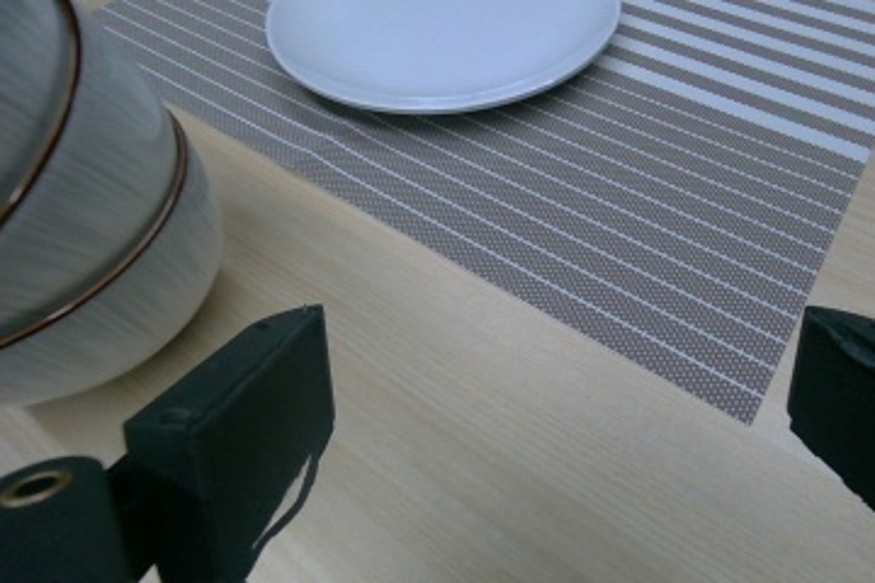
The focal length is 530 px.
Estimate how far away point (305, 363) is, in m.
0.082
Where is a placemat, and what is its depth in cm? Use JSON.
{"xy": [679, 183], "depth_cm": 24.3}
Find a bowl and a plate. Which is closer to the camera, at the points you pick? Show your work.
Bowl: pixel (83, 207), depth ≈ 13.1 cm
Plate: pixel (438, 47), depth ≈ 29.6 cm
Depths: 13.1 < 29.6
Closer to the camera: bowl
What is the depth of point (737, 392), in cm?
18.8
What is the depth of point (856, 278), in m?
0.214
